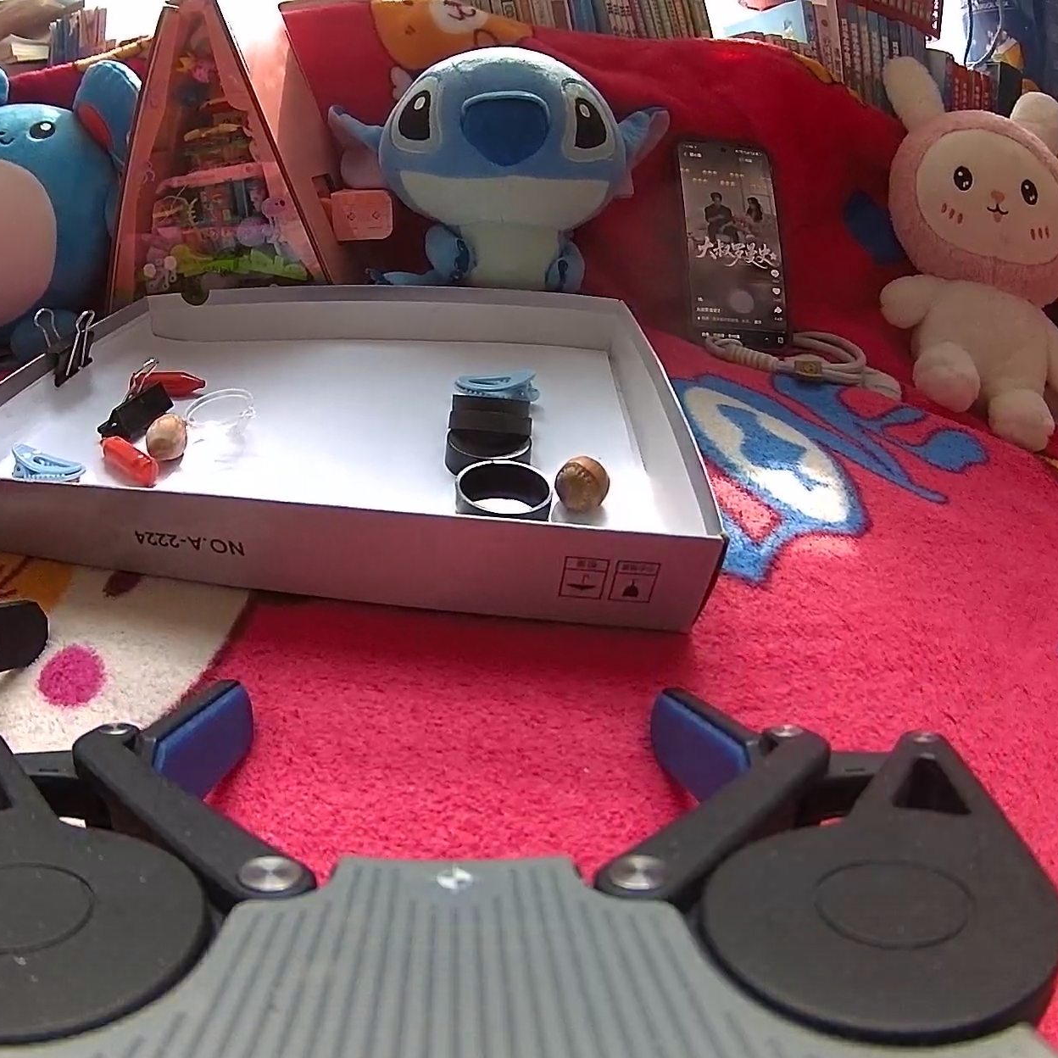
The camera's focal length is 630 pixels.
If two balls were rolled at equal speed straight from the camera, one to the brown wooden bead seen at [580, 484] and one to the phone, which object would be hit later, the brown wooden bead seen at [580, 484] or the phone?
1) the phone
2) the brown wooden bead

1)

Is the strip of image to the left of the phone narrower than the strip to its right?
1) no
2) yes

1)

Does the phone fall short of being as far from the camera as the brown wooden bead seen at [580, 484]?
1) no
2) yes

1)

With scissors working down from the picture's top, which of the phone or the brown wooden bead seen at [580, 484] do they reach first?
1) the brown wooden bead
2) the phone

2)

